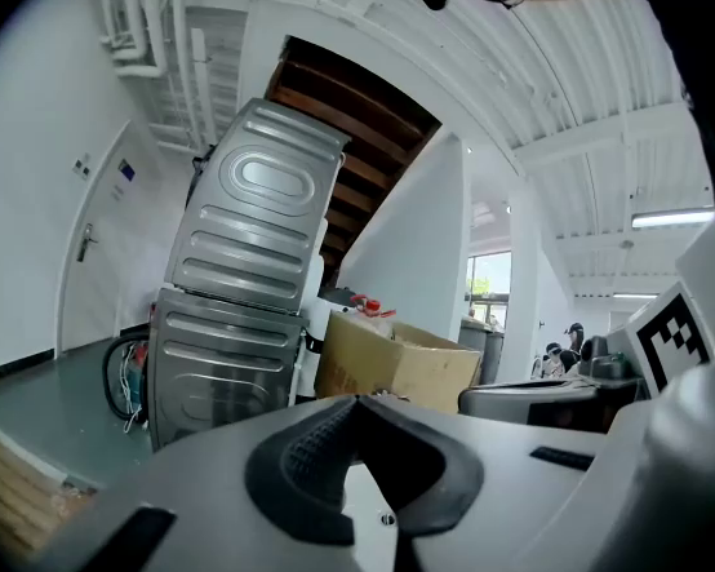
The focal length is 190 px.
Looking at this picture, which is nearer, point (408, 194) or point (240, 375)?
point (240, 375)

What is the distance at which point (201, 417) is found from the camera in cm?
47.1

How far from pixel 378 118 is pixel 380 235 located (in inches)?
40.93

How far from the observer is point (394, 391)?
535mm

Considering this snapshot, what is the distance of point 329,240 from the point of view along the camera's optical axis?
83.57 inches

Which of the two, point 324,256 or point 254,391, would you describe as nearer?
point 254,391

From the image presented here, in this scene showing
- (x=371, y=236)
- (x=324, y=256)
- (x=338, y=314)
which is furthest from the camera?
(x=324, y=256)

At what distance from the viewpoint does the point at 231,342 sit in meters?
0.550

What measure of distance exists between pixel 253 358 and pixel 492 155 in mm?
2072

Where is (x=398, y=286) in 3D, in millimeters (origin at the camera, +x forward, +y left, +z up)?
(1489, -314, 1)

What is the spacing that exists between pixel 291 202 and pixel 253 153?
240 mm

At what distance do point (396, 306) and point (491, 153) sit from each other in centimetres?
148.0

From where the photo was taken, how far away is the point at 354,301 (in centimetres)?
88.8

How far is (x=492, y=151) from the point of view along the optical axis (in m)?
1.222

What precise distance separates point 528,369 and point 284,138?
209.1cm

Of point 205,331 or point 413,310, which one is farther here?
point 413,310

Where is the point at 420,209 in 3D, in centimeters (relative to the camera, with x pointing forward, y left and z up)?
(148.3, -50.1, 61.6)

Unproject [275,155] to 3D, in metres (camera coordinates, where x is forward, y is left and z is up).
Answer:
(0.632, 0.305, 0.495)

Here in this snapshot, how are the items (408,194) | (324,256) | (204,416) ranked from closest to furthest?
1. (204,416)
2. (408,194)
3. (324,256)

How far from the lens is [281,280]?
2.111 ft

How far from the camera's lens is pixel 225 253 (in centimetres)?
55.3

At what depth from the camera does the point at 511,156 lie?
1.205 metres

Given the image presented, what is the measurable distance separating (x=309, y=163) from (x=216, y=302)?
0.619 metres
